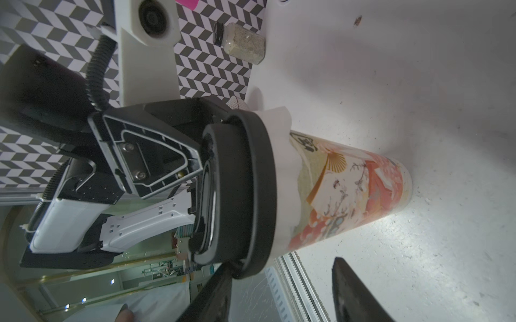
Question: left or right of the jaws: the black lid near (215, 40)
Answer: Left

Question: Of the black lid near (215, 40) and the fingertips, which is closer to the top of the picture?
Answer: The black lid near (215, 40)

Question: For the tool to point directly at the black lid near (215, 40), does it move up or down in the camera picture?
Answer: Up

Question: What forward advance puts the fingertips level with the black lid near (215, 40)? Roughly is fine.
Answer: About 38 cm

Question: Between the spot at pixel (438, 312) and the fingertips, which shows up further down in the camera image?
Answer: The spot at pixel (438, 312)

